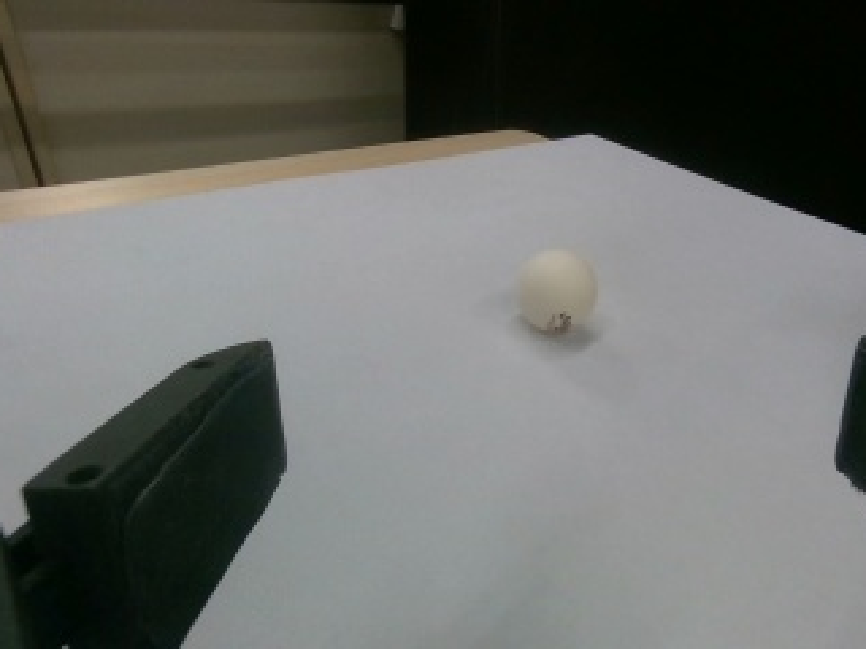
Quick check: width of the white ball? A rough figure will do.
36 millimetres

